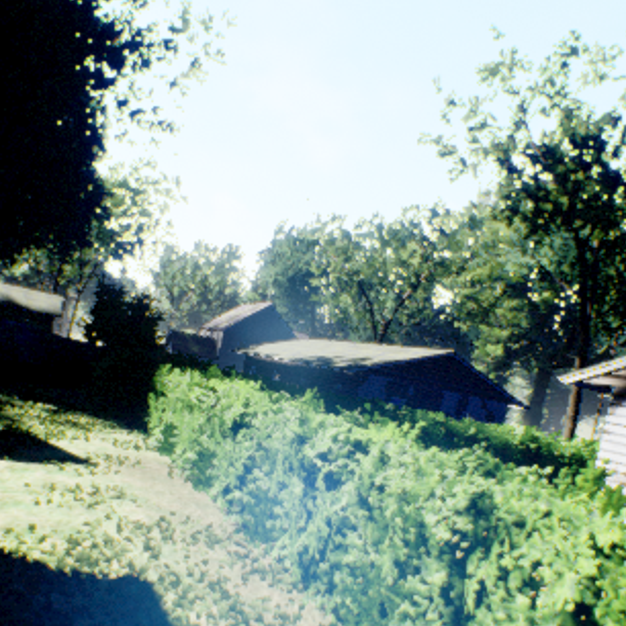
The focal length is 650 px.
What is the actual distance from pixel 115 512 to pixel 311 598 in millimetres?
4085

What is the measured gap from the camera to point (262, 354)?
1846 inches

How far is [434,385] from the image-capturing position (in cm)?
3760

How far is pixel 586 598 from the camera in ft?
15.3

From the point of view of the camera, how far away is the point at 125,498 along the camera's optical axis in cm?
1147

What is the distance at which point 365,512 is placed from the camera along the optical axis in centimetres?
739

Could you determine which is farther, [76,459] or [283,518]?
[76,459]

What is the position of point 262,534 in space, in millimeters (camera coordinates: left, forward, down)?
(824, 10215, 3638)

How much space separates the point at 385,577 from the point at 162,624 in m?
2.47

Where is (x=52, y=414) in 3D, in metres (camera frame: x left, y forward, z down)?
(8.06, 19.68, 3.19)

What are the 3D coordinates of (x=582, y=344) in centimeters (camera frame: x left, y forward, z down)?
(-1687, 4190, 227)

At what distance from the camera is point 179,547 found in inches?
362

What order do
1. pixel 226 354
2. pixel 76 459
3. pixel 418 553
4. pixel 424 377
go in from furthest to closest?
pixel 226 354
pixel 424 377
pixel 76 459
pixel 418 553

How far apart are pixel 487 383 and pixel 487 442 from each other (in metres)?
9.86

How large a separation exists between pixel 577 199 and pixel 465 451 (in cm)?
3554

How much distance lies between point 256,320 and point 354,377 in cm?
4454

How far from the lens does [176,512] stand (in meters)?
11.2

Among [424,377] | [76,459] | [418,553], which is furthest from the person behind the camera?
[424,377]

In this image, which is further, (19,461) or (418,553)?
(19,461)

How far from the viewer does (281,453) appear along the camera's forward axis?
10.3 meters

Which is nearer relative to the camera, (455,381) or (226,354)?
(455,381)

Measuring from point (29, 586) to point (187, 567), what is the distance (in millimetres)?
2169

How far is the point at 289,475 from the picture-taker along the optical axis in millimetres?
9951
